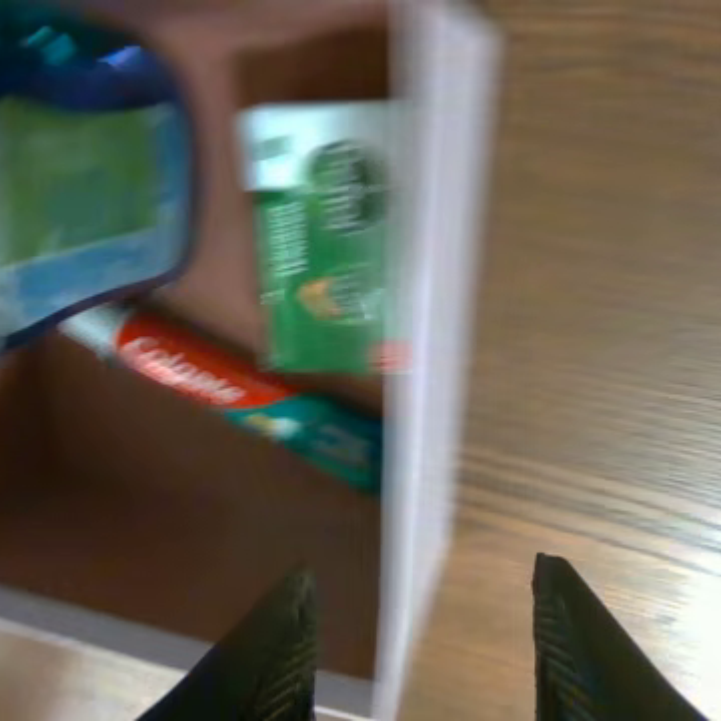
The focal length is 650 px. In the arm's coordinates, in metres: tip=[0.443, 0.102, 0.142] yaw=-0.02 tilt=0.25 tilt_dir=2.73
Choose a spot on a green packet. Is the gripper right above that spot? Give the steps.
Green packet: at (317, 147)
Where the gripper would land: (507, 323)
Gap right in the image: about -0.057 m
Gap up in the image: about 0.060 m
Image right, in the arm's axes = (cos(yaw), sin(yaw)) = (cos(-0.02), sin(-0.02)) = (1.000, -0.020)
Image up, in the arm's axes = (-sin(yaw), cos(yaw)) = (0.020, 1.000)
Move = gap right * image right + gap up * image up = -0.057 * (1.000, -0.020) + 0.060 * (0.020, 1.000) = (-0.056, 0.061) m
Target = tip + move = (0.443, 0.102) + (-0.056, 0.061) = (0.387, 0.163) m
Length of the move = sqrt((-0.056)^2 + 0.061^2) = 0.083 m
Lined up (within 0.02 m)? 0.083 >= 0.02, so no
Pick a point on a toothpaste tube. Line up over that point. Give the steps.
Toothpaste tube: at (299, 419)
Where the gripper would land: (507, 323)
Gap right in the image: about -0.077 m
Gap up in the image: about -0.042 m
Image right, in the arm's axes = (cos(yaw), sin(yaw)) = (cos(-0.02), sin(-0.02)) = (1.000, -0.020)
Image up, in the arm's axes = (-sin(yaw), cos(yaw)) = (0.020, 1.000)
Move = gap right * image right + gap up * image up = -0.077 * (1.000, -0.020) + (-0.042) * (0.020, 1.000) = (-0.078, -0.040) m
Target = tip + move = (0.443, 0.102) + (-0.078, -0.040) = (0.365, 0.062) m
Length of the move = sqrt((-0.078)^2 + (-0.040)^2) = 0.088 m
Lined up before moving (within 0.02 m)? 0.088 >= 0.02, so no
